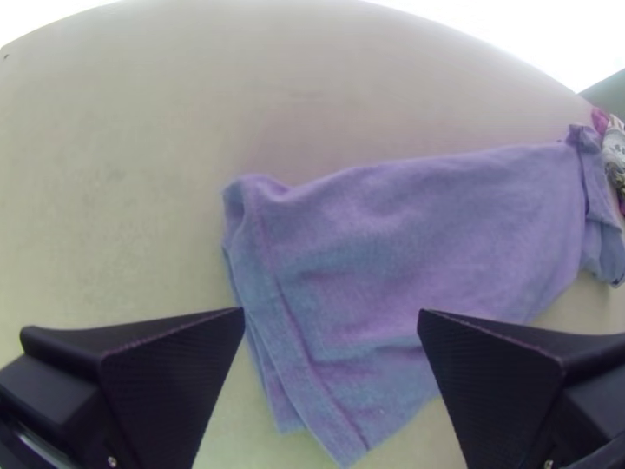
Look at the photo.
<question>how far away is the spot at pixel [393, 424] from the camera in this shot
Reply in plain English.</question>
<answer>Its depth is about 0.155 m.</answer>
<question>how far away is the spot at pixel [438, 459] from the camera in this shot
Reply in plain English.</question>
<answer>Its depth is about 0.175 m.</answer>
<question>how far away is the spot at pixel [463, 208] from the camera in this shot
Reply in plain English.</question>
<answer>Its depth is about 0.186 m.</answer>
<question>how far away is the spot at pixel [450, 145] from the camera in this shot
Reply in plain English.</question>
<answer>Its depth is about 0.233 m.</answer>
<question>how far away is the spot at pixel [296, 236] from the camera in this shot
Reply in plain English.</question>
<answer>Its depth is about 0.146 m.</answer>
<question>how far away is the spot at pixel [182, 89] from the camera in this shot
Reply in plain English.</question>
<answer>Its depth is about 0.174 m.</answer>
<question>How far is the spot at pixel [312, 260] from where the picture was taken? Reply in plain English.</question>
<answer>Around 0.146 m.</answer>
